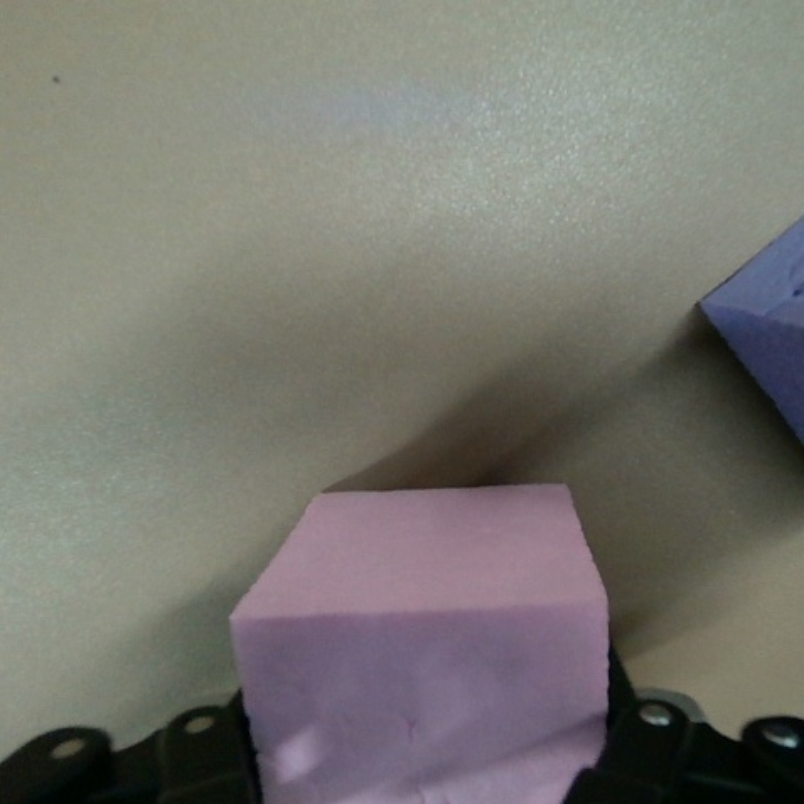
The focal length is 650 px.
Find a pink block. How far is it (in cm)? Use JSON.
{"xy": [420, 636], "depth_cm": 10.8}
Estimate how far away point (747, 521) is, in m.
0.16
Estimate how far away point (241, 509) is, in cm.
16.1
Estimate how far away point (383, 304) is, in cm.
15.1
